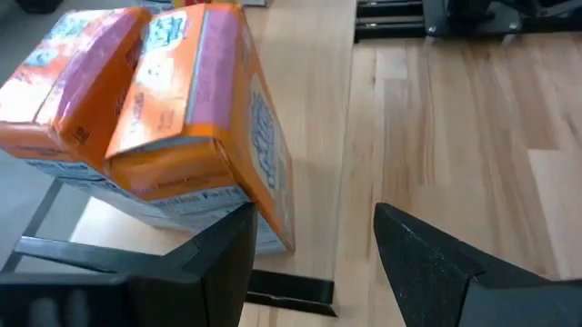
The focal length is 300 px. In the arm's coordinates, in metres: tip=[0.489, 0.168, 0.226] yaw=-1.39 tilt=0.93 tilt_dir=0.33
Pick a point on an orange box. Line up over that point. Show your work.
Orange box: pixel (198, 158)
Going straight down, the gripper lands at: (338, 270)
Error right in the image ≈ -0.032 m
Error up in the image ≈ 0.008 m
Image right, in the arm's axes = (cos(yaw), sin(yaw)) = (cos(-1.39), sin(-1.39)) = (0.180, -0.984)
Image up, in the arm's axes = (-sin(yaw), cos(yaw)) = (0.984, 0.180)
Move = error right * image right + error up * image up = -0.032 * (0.180, -0.984) + 0.008 * (0.984, 0.180) = (0.002, 0.033) m
Target = tip + move = (0.489, 0.168) + (0.002, 0.033) = (0.491, 0.201) m
Distance to move = sqrt(0.002^2 + 0.033^2) = 0.033 m
Lined up to begin with (within 0.02 m)? 0.033 >= 0.02, so no
